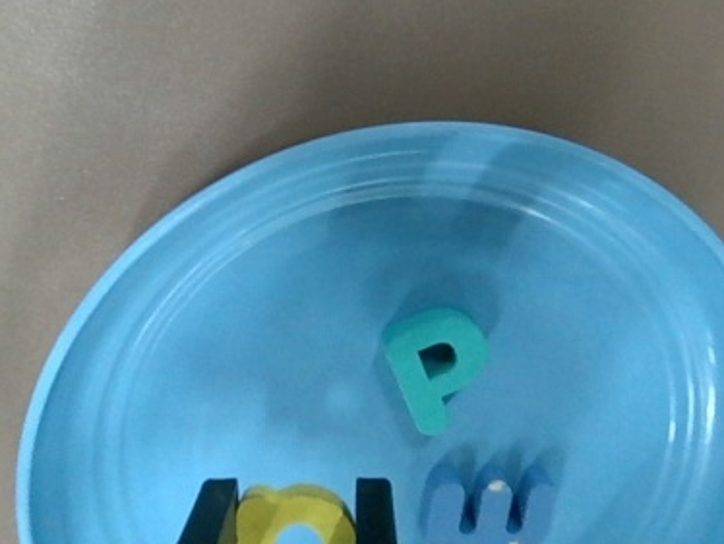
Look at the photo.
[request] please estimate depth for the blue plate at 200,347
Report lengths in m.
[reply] It's 0.188 m away.
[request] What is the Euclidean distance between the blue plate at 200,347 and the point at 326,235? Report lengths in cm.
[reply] Close to 4.3 cm.
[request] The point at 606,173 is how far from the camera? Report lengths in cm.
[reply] It's roughly 17.1 cm from the lens.
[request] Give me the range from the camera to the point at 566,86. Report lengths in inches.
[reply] Roughly 7.5 in.
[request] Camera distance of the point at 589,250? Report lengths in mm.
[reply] Depth: 192 mm.
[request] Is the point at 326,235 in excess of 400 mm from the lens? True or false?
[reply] false
